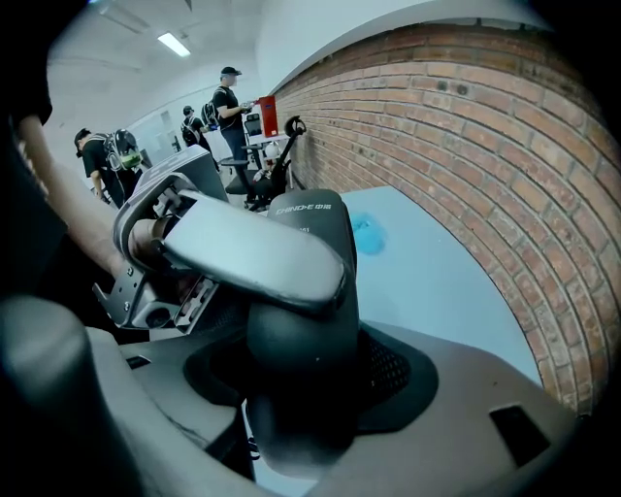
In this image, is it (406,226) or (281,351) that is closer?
(281,351)

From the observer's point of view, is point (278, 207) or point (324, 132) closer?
point (278, 207)

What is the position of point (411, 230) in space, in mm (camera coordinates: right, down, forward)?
(323, -54, 400)

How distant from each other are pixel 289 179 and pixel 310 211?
2257 millimetres

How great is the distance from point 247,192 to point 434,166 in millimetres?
1447

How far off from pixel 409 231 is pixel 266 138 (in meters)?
2.089

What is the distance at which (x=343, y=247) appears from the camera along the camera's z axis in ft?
0.280

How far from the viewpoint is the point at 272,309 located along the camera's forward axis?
72 millimetres

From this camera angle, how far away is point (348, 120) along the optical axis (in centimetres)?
68.1

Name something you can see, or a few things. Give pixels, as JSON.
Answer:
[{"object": "handset", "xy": [312, 309]}, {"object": "brick wall", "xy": [466, 125]}]

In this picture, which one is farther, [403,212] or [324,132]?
[324,132]

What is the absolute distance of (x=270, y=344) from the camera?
0.218 feet

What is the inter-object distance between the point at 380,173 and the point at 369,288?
23.66 inches

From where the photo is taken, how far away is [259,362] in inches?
2.59

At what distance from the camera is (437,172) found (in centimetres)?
36.9

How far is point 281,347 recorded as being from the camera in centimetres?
6.5

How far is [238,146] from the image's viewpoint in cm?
169.6

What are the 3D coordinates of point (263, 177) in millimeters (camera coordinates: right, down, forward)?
(-492, -775, 1480)
